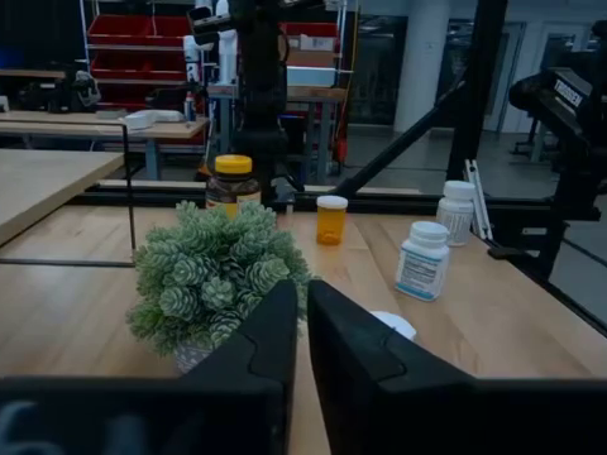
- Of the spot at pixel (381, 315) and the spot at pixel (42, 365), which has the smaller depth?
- the spot at pixel (42, 365)
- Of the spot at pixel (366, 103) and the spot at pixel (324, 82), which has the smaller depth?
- the spot at pixel (324, 82)
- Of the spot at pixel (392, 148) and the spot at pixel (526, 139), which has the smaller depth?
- the spot at pixel (392, 148)
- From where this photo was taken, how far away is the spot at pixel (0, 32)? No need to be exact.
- approximately 13 feet
